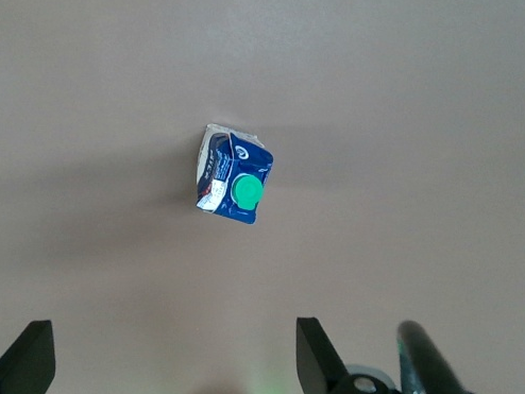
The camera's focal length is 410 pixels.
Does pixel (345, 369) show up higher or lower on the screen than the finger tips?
lower
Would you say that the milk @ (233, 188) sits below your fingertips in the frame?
nope
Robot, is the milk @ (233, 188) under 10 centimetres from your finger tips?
nope
